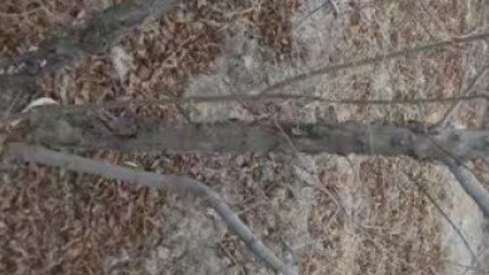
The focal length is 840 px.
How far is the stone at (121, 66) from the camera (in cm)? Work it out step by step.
Opposite edges: (117, 45), (127, 82)
Actual size ~ 16.5 cm
Size in the image = sqrt((127 - 117)**2 + (82 - 45)**2) = 38 px
Distance from the camera = focal length * actual size / size in the image = 840 * 16.5 / 38 = 364.7 cm
